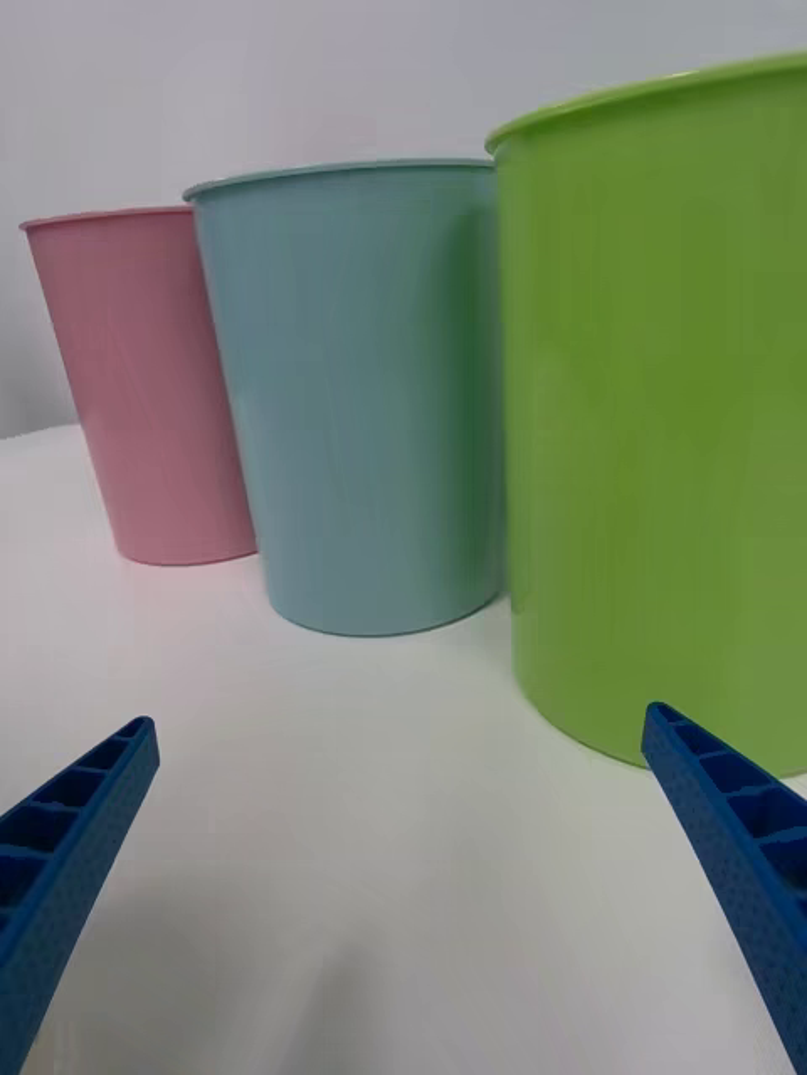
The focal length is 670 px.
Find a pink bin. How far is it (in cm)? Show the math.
Pixel: (158, 387)
Edges: (105, 211), (173, 564)
Size in the image = √((173 - 105)² + (564 - 211)²) = 359 px
True size ≈ 22.2 cm
Distance = focal length · true size / size in the image = 670 · 22.2 / 359 = 41.4 cm
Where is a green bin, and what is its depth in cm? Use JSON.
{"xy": [673, 419], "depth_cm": 19.7}
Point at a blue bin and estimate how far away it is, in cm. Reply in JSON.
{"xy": [355, 405], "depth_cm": 30.5}
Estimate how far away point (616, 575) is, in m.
0.23
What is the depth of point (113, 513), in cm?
47.0
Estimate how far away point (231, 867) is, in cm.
22.5
